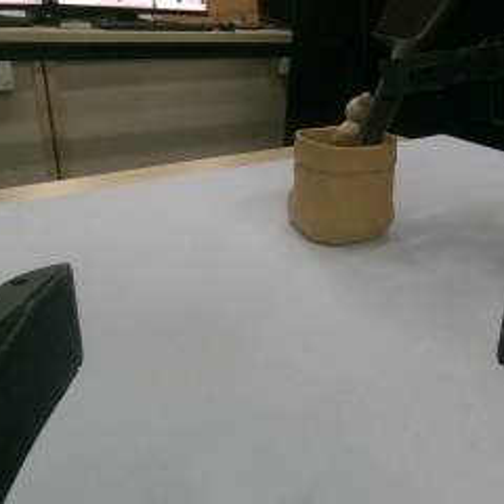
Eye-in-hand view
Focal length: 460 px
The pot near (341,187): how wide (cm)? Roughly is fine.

8

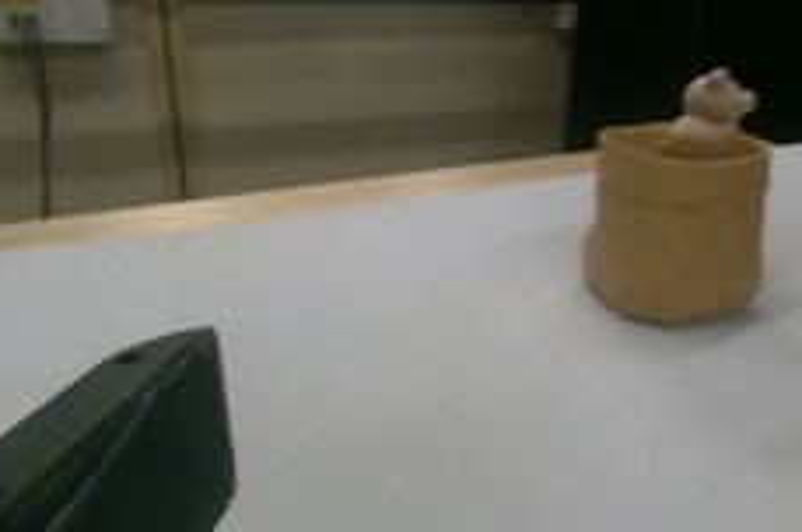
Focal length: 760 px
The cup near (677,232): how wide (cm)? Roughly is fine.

7

